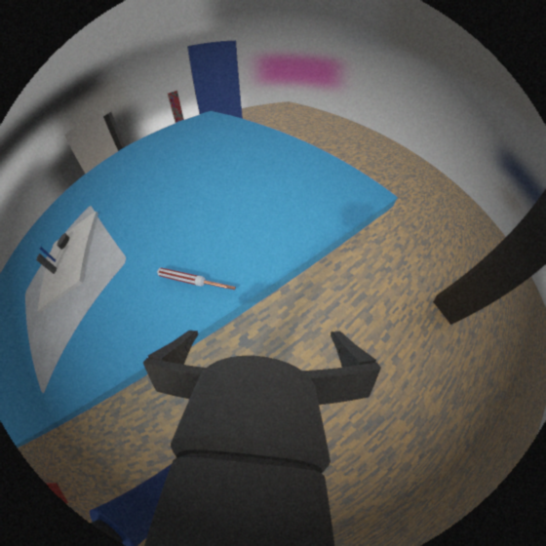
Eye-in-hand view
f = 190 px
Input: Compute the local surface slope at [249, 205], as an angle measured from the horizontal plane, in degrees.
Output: 0 deg.
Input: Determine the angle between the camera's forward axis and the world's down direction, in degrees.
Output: 29 deg.
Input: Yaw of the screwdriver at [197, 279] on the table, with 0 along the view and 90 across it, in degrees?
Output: 77 deg.
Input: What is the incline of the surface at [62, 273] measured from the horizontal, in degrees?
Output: 0 deg.
